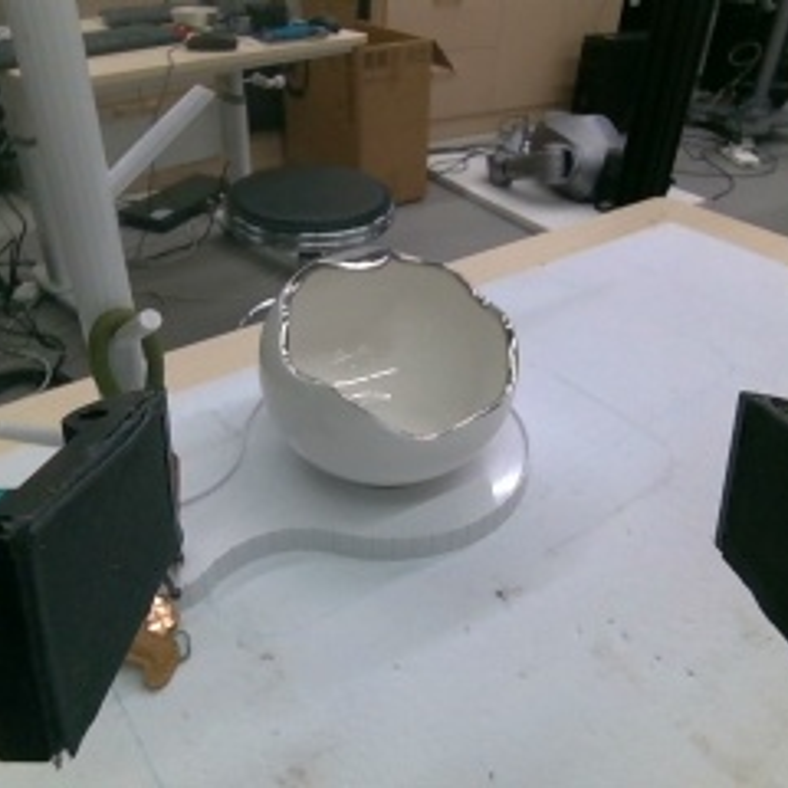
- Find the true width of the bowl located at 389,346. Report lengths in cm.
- About 13.0 cm.
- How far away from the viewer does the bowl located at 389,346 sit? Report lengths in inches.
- Around 16.4 in.
